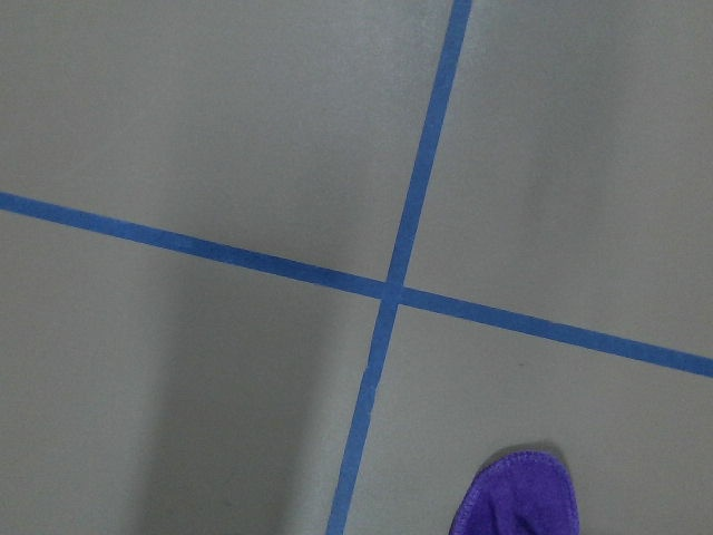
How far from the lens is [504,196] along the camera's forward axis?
28.0cm

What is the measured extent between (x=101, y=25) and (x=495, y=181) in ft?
0.771

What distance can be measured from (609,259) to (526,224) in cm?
4.9

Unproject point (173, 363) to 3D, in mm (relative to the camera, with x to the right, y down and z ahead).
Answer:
(-104, 55, 290)

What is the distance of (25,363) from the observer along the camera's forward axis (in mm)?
294

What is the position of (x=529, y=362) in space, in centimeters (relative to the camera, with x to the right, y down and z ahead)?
(9.4, 5.3, 28.2)

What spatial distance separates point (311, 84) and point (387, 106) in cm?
4.3

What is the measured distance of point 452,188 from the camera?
0.922 ft

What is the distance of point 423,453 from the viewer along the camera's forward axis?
286 mm

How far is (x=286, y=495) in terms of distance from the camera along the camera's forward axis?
0.290m

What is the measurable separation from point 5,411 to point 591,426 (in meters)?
0.331

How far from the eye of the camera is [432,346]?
0.932ft

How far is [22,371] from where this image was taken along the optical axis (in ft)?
0.964

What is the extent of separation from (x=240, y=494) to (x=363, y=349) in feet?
0.355

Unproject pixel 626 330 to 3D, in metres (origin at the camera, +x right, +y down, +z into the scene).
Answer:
(0.146, 0.035, 0.279)

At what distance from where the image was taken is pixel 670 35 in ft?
0.899

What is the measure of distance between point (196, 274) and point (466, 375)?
16.0 centimetres

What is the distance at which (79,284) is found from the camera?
0.291 m
